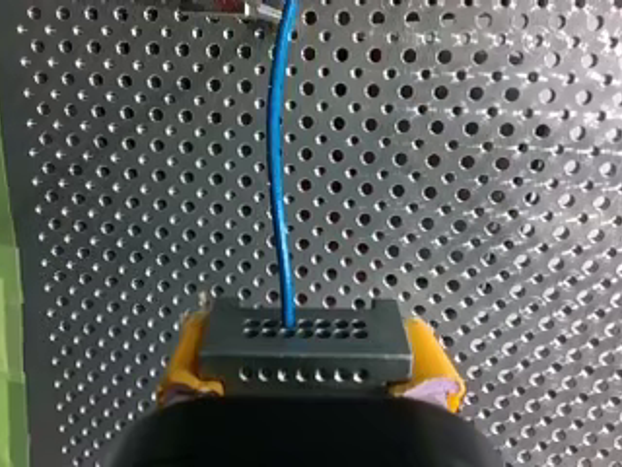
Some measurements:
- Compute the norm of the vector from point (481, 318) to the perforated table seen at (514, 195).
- 0.084m.
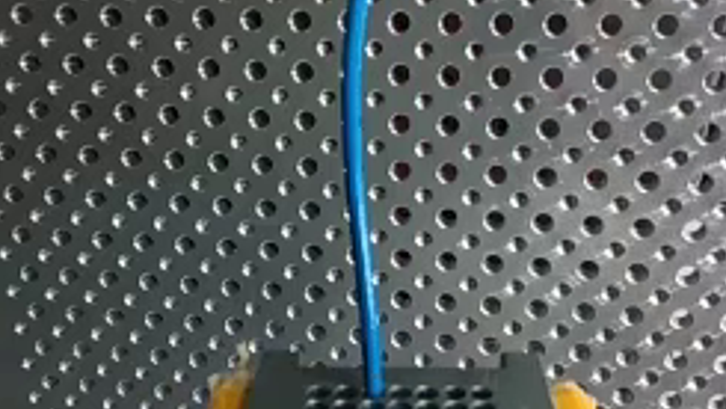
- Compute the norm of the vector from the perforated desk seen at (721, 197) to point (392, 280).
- 0.140m.
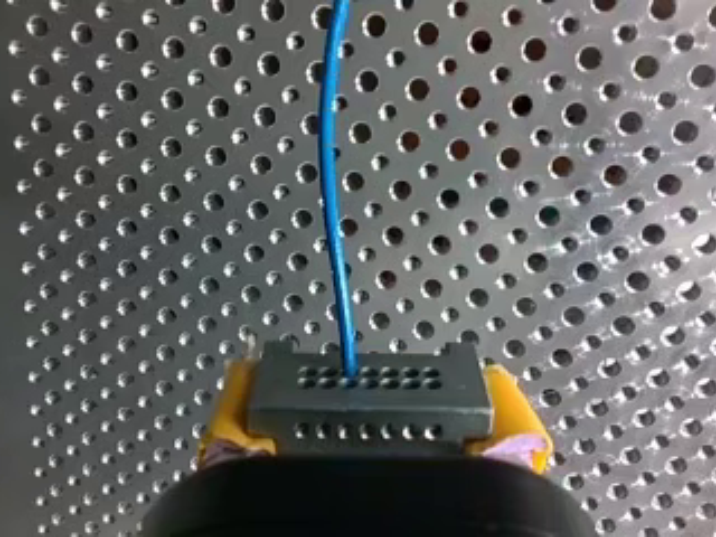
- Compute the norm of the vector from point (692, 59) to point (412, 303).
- 0.142m.
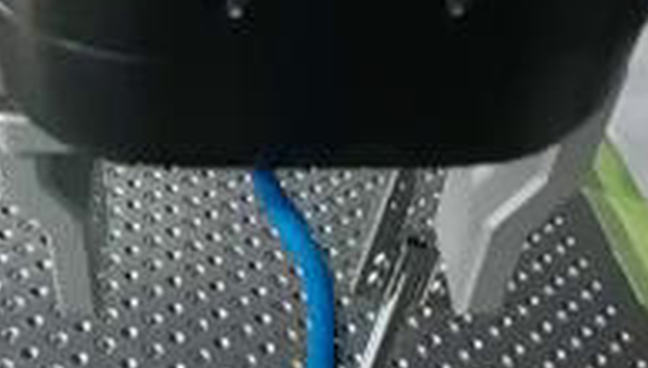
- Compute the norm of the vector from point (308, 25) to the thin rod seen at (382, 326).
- 0.237m.
